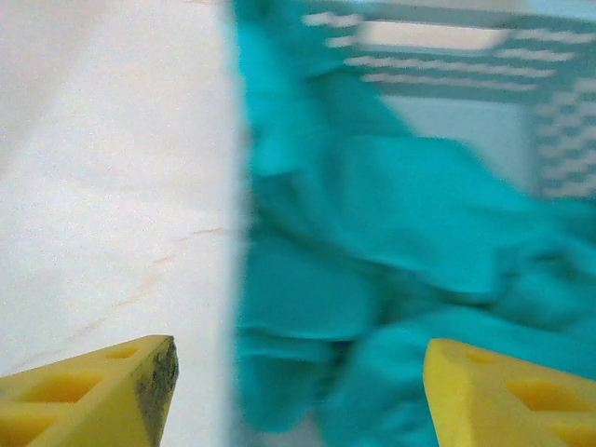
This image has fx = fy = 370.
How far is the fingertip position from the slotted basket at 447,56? about 9.2 in
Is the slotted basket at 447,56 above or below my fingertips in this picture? above
